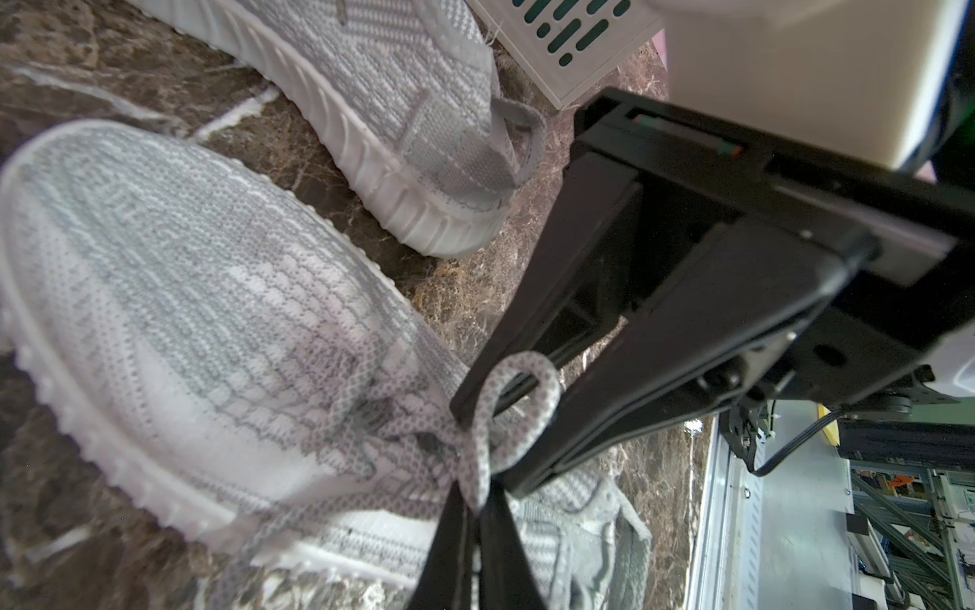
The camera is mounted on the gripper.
If columns are counted from the image's right edge, is the shoe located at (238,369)'s column number minus the ribbed sole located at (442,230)'s positive or negative? -> Positive.
Spin the picture half a turn in its own plane. Which side of the ribbed sole is the shoe on then, left or right? -> Right.
In a camera coordinate system whose z axis points into the scene, would the shoe sit at a higher z than the ribbed sole? -> No.
